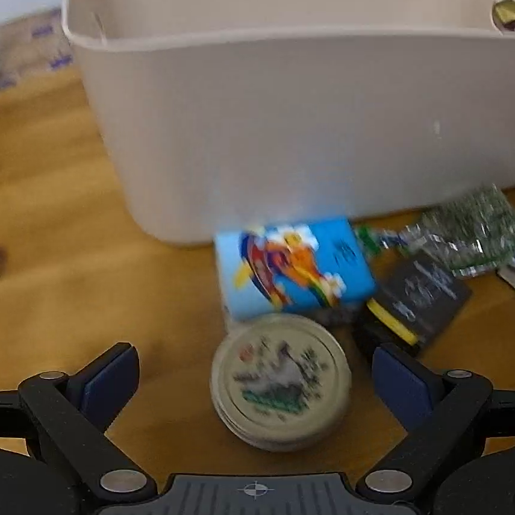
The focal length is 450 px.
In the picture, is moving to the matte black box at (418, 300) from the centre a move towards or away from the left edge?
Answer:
Away from.
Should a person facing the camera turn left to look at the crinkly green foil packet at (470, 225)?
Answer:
Yes.
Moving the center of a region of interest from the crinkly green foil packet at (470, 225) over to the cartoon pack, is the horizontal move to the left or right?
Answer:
Left.
